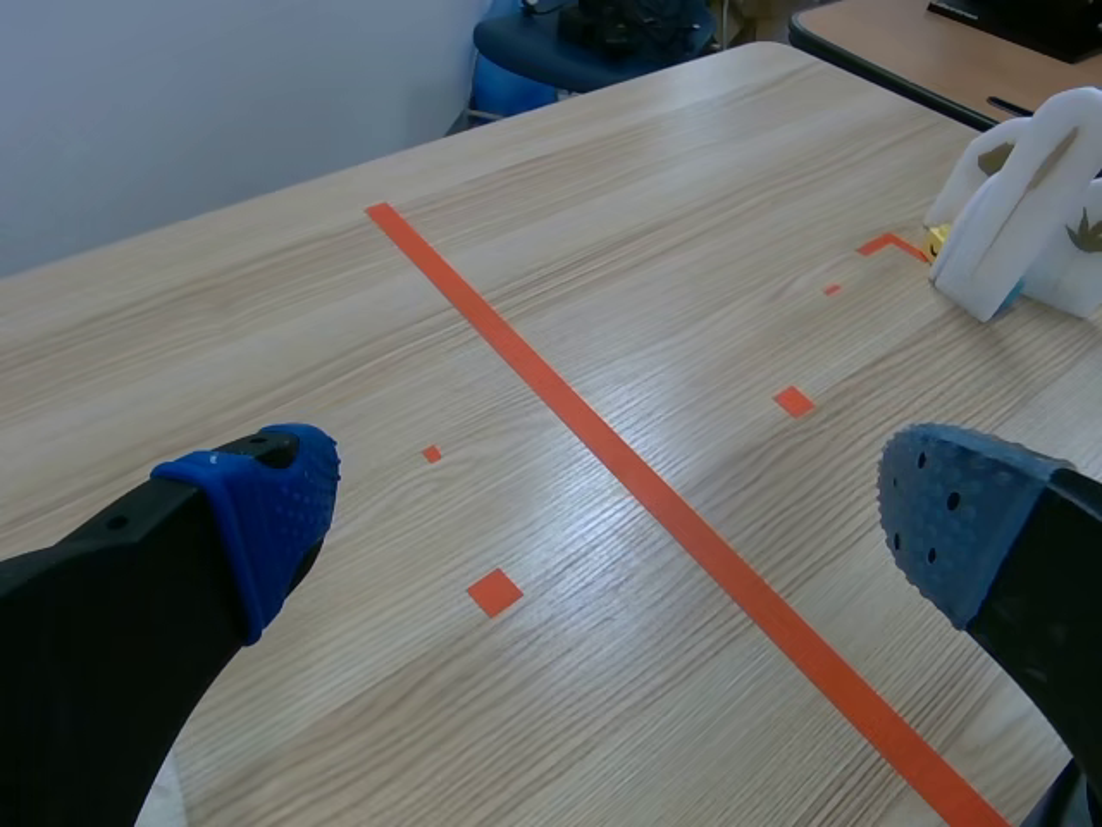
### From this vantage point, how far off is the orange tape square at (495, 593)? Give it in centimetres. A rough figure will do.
The distance between the lens and the orange tape square at (495, 593) is 33 centimeters.

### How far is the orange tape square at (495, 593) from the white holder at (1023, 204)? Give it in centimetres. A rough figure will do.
The segment joining the orange tape square at (495, 593) and the white holder at (1023, 204) has a length of 40 centimeters.

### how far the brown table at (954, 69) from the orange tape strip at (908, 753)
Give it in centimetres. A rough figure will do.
The brown table at (954, 69) and the orange tape strip at (908, 753) sit about 76 centimeters from each other.

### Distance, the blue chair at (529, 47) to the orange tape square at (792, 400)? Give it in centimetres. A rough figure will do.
The segment joining the blue chair at (529, 47) and the orange tape square at (792, 400) has a length of 140 centimeters.

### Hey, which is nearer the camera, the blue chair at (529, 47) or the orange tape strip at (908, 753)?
Checking the blue chair at (529, 47) against the orange tape strip at (908, 753), the one with less depth is the orange tape strip.

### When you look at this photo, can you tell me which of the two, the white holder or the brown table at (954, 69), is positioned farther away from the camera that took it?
Of the white holder and the brown table at (954, 69), the camera is farther from the brown table.

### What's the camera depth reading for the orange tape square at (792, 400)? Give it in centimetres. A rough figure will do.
The distance from the camera to the orange tape square at (792, 400) comes out to 41 centimeters.

